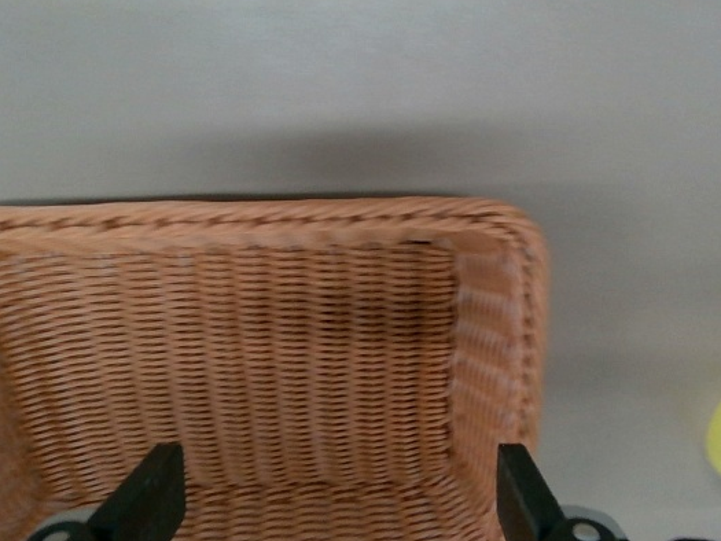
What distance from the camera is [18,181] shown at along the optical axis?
0.296m

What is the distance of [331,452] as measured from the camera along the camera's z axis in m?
0.355

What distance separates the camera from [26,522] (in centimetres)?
34.7

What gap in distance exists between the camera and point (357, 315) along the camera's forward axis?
1.052 feet

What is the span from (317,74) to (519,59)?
0.108m

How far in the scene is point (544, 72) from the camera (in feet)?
0.915

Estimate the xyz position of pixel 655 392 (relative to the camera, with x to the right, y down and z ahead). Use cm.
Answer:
(19.7, 8.1, 35.0)

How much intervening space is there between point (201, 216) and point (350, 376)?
0.482 ft

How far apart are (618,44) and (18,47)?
31.3cm

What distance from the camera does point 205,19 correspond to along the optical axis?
268mm

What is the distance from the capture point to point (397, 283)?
12.35 inches

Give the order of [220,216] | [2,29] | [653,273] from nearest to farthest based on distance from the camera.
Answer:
[220,216] → [2,29] → [653,273]

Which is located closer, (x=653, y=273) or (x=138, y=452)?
(x=653, y=273)

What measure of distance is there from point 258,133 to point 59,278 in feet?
0.468

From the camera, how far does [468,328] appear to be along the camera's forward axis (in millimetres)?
311

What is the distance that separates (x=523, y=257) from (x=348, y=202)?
8.7 cm

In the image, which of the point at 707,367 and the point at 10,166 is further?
the point at 707,367

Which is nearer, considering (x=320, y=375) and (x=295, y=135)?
(x=295, y=135)

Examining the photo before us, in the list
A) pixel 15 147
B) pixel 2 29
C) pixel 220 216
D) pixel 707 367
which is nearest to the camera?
pixel 220 216

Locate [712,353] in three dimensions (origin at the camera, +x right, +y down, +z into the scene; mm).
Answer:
(230, 54, 341)

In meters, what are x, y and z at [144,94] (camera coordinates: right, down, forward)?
(-0.114, -0.093, 0.280)

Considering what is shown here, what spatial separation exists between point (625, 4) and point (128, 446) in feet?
1.289

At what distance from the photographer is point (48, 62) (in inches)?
10.81
